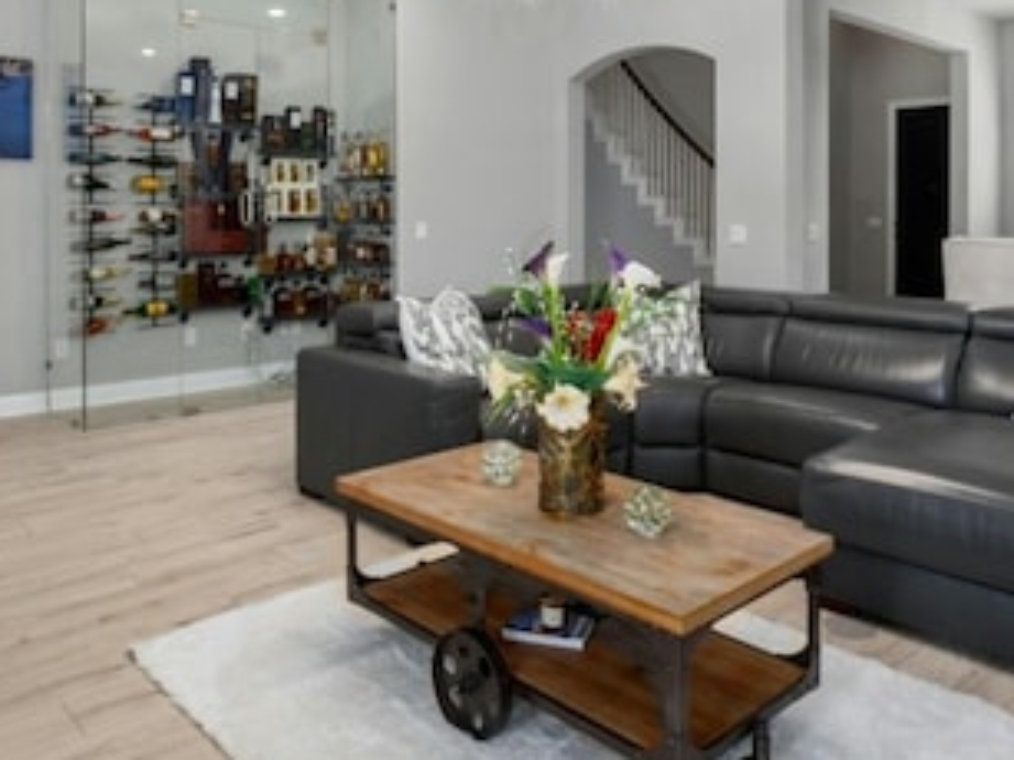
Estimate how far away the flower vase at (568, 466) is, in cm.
250.3
